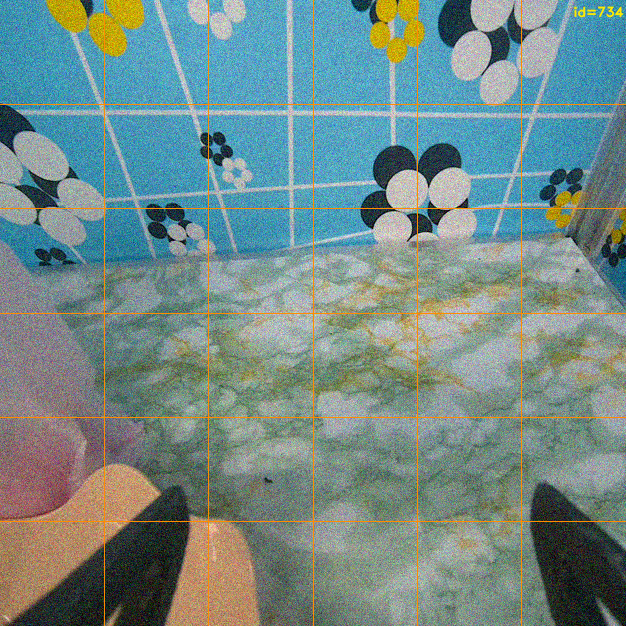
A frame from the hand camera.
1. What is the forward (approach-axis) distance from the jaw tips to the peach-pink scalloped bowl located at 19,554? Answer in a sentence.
To be level with the peach-pink scalloped bowl located at 19,554, the gripper must still advance 6.9 centimetres.
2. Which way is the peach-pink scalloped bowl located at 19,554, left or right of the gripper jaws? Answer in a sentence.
Measured against the claw, the peach-pink scalloped bowl located at 19,554 lies left.
